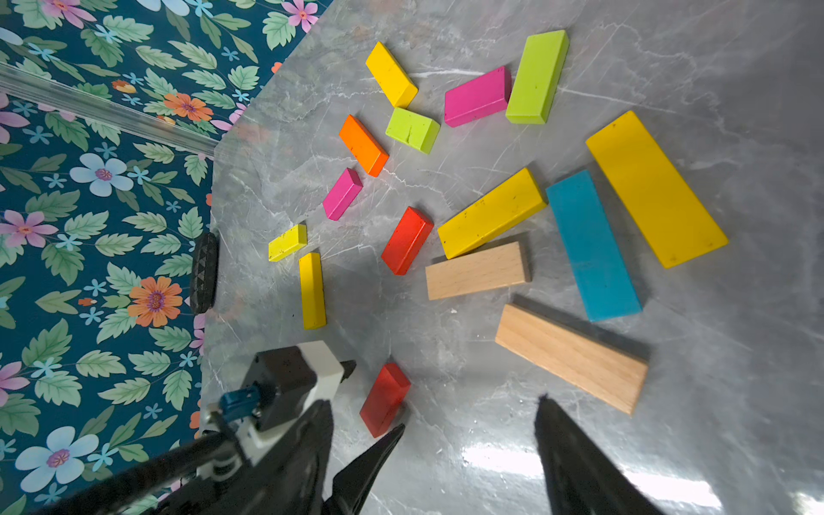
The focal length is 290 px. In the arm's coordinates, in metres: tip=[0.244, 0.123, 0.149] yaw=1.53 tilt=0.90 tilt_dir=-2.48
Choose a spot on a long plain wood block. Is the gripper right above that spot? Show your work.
Long plain wood block: at (588, 363)
Spot straight below the gripper: (543, 363)
Error right in the picture ≈ 0.027 m
Error up in the picture ≈ 0.002 m
Picture right, in the arm's axes = (cos(yaw), sin(yaw)) = (cos(1.53), sin(1.53)) = (0.041, 0.999)
Picture up, in the arm's axes = (-sin(yaw), cos(yaw)) = (-0.999, 0.041)
Move = error right * picture right + error up * picture up = 0.027 * (0.041, 0.999) + 0.002 * (-0.999, 0.041) = (-0.001, 0.027) m
Goal = tip + move = (0.244, 0.123) + (-0.001, 0.027) = (0.243, 0.150) m
Distance to move = sqrt((-0.001)^2 + 0.027^2) = 0.027 m
Lined up (within 0.02 m)? 0.027 >= 0.02, so no
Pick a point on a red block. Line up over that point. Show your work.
Red block: at (390, 387)
Spot straight below the gripper: (543, 363)
Error right in the picture ≈ -0.140 m
Error up in the picture ≈ -0.036 m
Picture right, in the arm's axes = (cos(yaw), sin(yaw)) = (cos(1.53), sin(1.53)) = (0.041, 0.999)
Picture up, in the arm's axes = (-sin(yaw), cos(yaw)) = (-0.999, 0.041)
Move = error right * picture right + error up * picture up = -0.140 * (0.041, 0.999) + (-0.036) * (-0.999, 0.041) = (0.030, -0.141) m
Goal = tip + move = (0.244, 0.123) + (0.030, -0.141) = (0.274, -0.018) m
Distance to move = sqrt(0.030^2 + (-0.141)^2) = 0.144 m
Lined up to begin with (within 0.02 m)? 0.144 >= 0.02, so no
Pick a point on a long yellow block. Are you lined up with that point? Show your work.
Long yellow block: at (682, 233)
Spot straight below the gripper: (543, 363)
Error right in the picture ≈ 0.078 m
Error up in the picture ≈ 0.072 m
Picture right, in the arm's axes = (cos(yaw), sin(yaw)) = (cos(1.53), sin(1.53)) = (0.041, 0.999)
Picture up, in the arm's axes = (-sin(yaw), cos(yaw)) = (-0.999, 0.041)
Move = error right * picture right + error up * picture up = 0.078 * (0.041, 0.999) + 0.072 * (-0.999, 0.041) = (-0.069, 0.081) m
Goal = tip + move = (0.244, 0.123) + (-0.069, 0.081) = (0.175, 0.204) m
Distance to move = sqrt((-0.069)^2 + 0.081^2) = 0.106 m
Lined up (within 0.02 m)? 0.106 >= 0.02, so no
